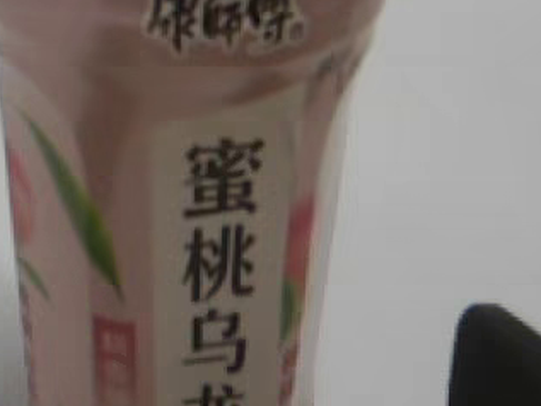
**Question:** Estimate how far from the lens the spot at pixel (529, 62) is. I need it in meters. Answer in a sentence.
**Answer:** In camera coordinates, the spot at pixel (529, 62) has a depth of 0.433 meters.

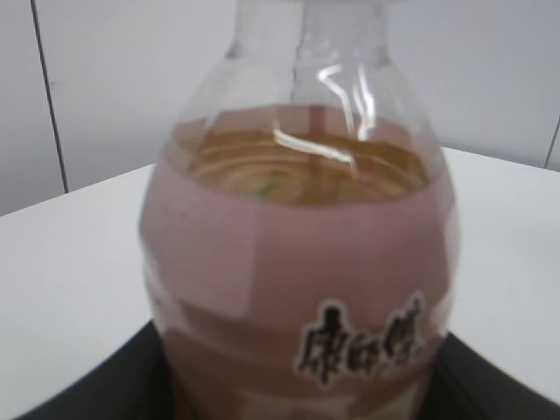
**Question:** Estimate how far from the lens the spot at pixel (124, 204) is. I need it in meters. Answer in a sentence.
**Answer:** In camera coordinates, the spot at pixel (124, 204) has a depth of 0.437 meters.

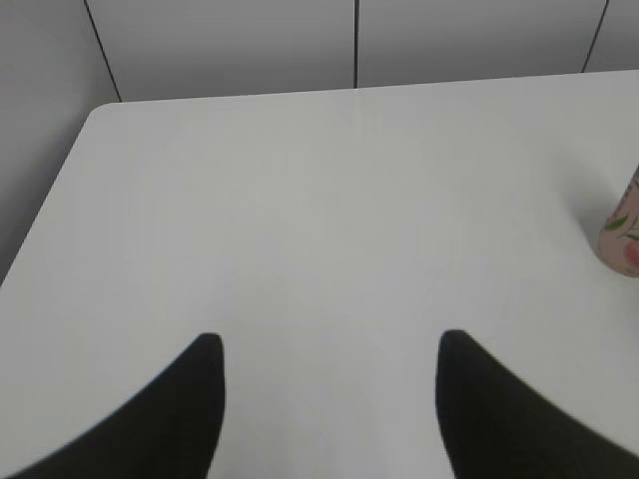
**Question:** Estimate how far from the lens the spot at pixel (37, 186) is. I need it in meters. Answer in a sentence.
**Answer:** In camera coordinates, the spot at pixel (37, 186) has a depth of 0.638 meters.

